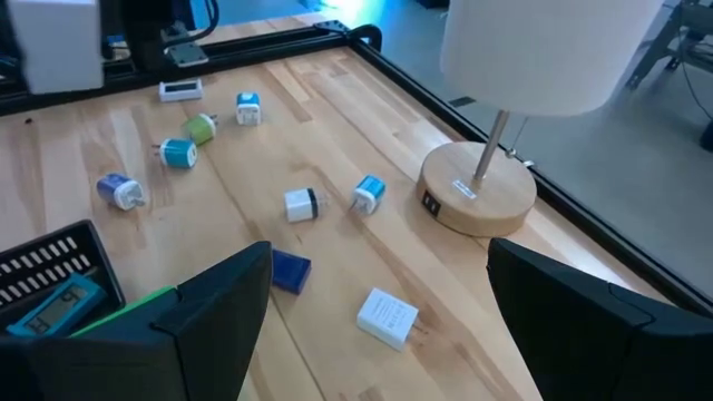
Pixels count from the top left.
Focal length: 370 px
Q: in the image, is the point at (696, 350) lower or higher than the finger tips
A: lower
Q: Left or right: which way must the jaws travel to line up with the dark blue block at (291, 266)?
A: left
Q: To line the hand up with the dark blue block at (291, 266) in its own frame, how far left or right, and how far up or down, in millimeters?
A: left by 73 millimeters, down by 133 millimeters
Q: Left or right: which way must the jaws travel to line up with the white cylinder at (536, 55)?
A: right
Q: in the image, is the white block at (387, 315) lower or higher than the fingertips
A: lower
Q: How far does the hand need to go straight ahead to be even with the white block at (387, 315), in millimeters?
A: 170 millimeters
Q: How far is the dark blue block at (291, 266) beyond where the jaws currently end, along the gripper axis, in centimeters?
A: 21.6 centimeters
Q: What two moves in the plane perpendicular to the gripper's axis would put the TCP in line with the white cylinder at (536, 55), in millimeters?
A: right by 123 millimeters, up by 61 millimeters
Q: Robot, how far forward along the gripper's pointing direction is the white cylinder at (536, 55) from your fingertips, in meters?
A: 0.190 meters
